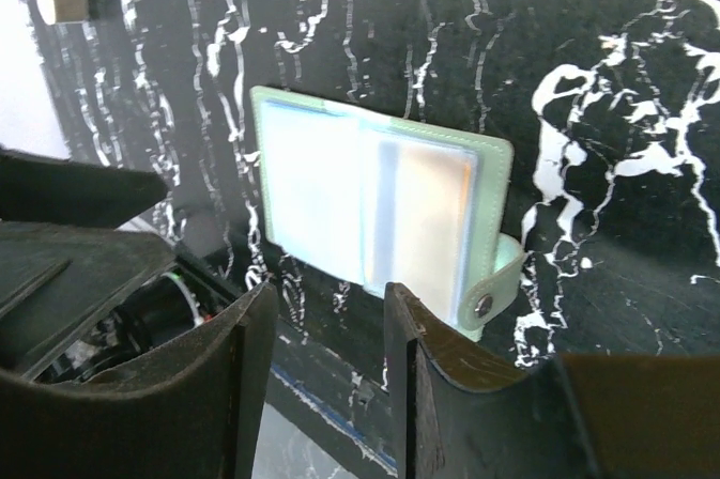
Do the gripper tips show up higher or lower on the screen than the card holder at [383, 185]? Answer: lower
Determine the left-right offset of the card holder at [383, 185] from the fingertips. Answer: right: 2.4 cm
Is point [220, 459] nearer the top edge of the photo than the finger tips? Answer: no
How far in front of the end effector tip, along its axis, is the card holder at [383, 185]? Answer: 8.2 cm
